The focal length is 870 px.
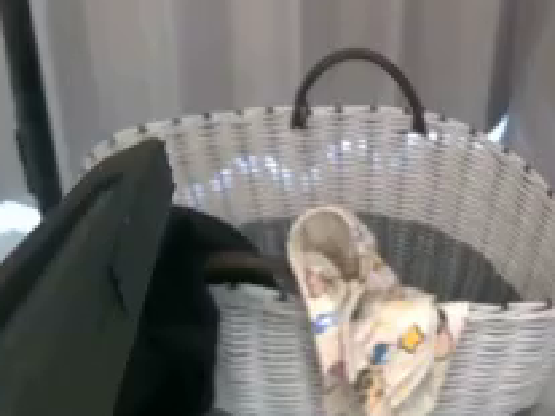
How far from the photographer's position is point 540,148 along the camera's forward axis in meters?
1.66

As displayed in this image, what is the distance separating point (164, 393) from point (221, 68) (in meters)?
1.00

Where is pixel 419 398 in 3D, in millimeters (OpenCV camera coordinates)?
(121, 160, 720)

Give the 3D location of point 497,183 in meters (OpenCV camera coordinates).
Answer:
(0.241, -0.026, 0.922)

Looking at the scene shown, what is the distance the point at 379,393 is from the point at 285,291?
4.38 inches

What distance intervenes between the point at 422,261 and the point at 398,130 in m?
0.18

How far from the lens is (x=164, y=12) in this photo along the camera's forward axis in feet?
4.89

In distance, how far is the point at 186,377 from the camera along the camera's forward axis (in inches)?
26.85

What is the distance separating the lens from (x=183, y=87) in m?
1.59

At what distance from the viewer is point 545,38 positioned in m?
1.61

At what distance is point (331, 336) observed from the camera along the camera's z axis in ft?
2.19

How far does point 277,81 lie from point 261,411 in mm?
936

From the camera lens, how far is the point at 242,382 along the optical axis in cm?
77.3

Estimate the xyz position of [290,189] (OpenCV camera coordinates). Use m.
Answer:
(0.019, -0.022, 1.029)

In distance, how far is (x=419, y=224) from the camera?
102.5 centimetres

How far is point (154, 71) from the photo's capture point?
1.57 metres

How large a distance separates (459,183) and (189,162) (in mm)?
304
